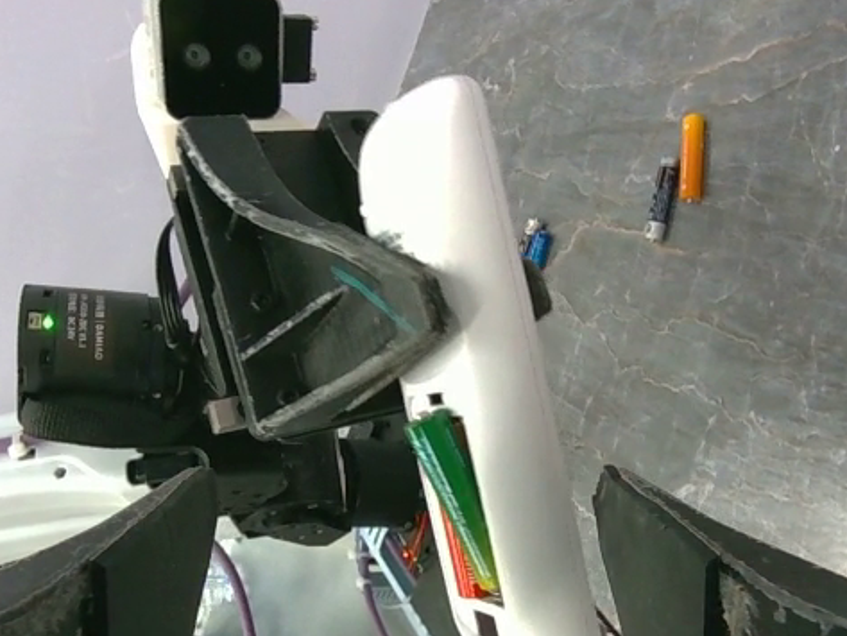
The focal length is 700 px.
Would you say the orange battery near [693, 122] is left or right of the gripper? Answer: Right, as far as I can tell.
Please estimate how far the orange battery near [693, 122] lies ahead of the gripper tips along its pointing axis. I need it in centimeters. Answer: 24.3 centimeters.
